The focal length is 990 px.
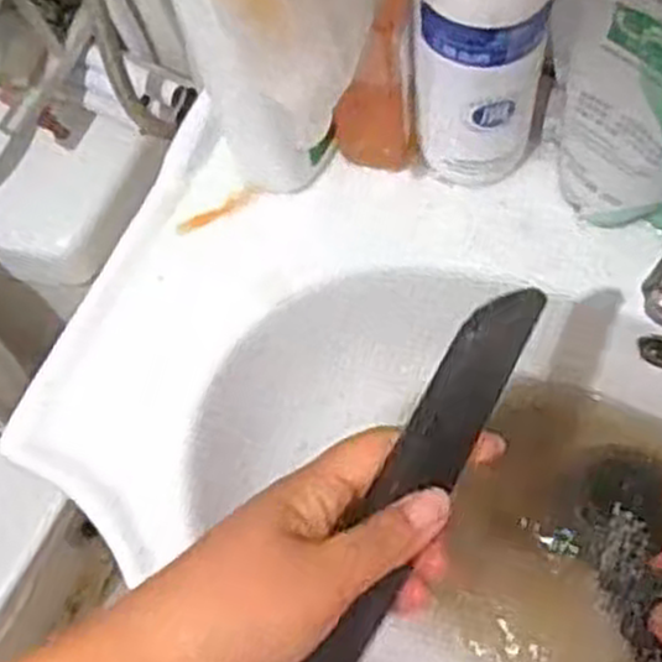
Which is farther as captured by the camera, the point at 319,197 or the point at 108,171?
the point at 108,171

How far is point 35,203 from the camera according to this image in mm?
842

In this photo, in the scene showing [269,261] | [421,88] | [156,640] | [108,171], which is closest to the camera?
[156,640]

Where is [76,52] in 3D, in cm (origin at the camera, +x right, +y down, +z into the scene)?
(-19.0, -20.9, 77.6)

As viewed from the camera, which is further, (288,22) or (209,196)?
(209,196)

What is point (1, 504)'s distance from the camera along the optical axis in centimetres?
102.9

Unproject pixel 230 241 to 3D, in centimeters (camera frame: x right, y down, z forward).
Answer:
(-5.6, -5.1, 57.6)

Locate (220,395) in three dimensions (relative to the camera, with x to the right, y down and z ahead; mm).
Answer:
(-60, 36, 558)

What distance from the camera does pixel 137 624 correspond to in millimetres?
326

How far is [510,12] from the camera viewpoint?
0.43 m

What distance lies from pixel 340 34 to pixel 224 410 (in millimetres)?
235

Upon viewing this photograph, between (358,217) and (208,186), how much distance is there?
3.47 inches

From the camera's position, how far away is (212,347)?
0.56m

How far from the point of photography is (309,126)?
423 mm

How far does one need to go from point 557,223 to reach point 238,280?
0.18 meters

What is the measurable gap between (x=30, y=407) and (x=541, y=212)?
30.2 cm

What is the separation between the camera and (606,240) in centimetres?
54.9

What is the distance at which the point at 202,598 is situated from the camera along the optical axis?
0.33 meters

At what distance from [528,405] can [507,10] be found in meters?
0.28

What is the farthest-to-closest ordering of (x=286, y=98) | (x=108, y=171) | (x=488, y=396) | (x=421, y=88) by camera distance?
(x=108, y=171)
(x=421, y=88)
(x=286, y=98)
(x=488, y=396)

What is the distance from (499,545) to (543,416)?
3.44 inches

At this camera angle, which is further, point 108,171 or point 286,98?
point 108,171

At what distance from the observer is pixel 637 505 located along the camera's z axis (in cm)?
60.9
